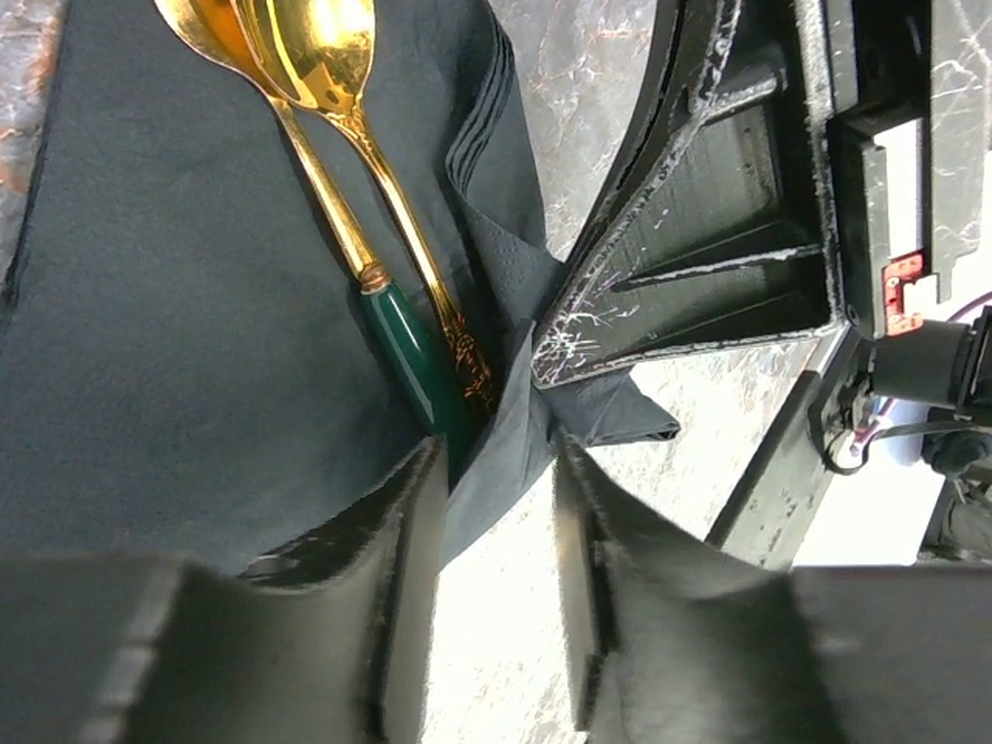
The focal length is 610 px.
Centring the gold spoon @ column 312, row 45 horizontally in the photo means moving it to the right.
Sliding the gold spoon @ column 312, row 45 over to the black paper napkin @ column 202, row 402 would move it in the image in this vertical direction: down.
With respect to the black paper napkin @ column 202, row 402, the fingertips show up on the right side of the frame.
